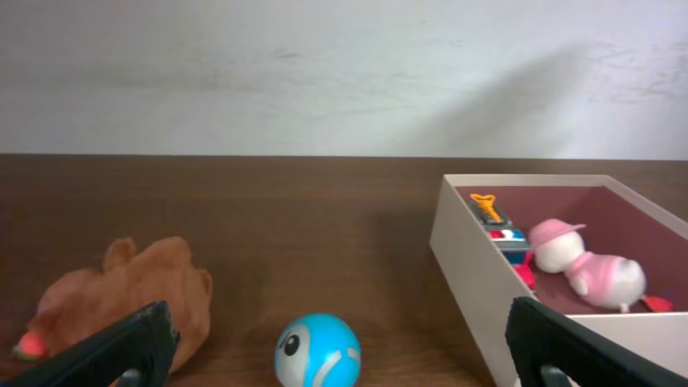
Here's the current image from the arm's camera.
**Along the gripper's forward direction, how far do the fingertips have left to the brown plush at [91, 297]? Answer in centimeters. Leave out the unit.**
10.6

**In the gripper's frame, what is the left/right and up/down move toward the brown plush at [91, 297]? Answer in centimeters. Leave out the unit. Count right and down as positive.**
-16.9, 9.1

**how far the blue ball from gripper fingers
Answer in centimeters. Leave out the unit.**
14.1

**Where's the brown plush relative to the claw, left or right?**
left

